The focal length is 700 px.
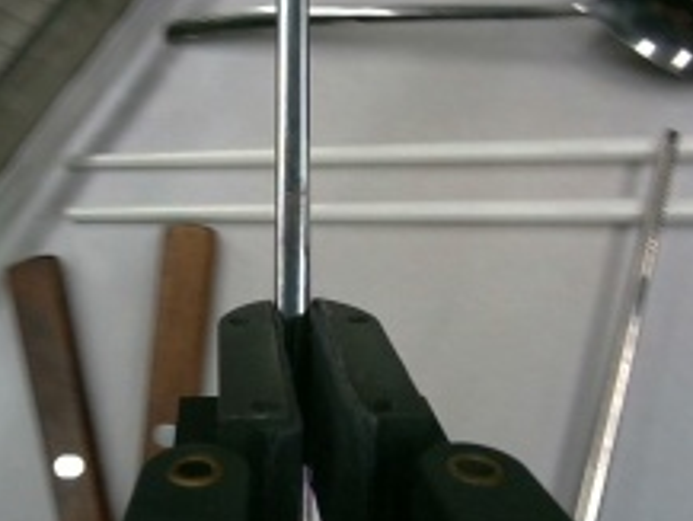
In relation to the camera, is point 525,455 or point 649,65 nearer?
point 525,455

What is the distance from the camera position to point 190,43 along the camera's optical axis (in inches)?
9.05

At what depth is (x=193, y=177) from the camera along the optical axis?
0.213m

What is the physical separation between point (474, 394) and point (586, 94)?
0.343 feet

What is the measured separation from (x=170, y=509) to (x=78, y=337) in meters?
0.145

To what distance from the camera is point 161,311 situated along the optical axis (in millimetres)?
186

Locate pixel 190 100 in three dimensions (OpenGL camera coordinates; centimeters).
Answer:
(-5.1, 5.1, -22.2)

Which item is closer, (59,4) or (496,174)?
(59,4)

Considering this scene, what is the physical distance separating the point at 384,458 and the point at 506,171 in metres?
0.164

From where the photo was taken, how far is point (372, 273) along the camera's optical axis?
20.7cm

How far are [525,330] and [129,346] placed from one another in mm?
113

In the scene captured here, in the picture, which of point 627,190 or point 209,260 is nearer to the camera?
point 209,260

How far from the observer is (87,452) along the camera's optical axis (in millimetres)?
172

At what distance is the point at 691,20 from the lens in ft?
0.767

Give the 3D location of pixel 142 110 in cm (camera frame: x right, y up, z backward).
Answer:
(-6.6, 4.8, -21.9)

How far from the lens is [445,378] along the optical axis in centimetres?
19.8

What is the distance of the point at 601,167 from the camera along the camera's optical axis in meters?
0.227
